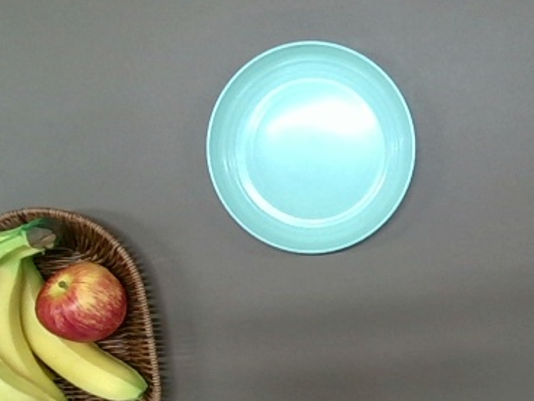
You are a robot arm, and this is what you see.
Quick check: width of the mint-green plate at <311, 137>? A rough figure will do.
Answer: 20 cm
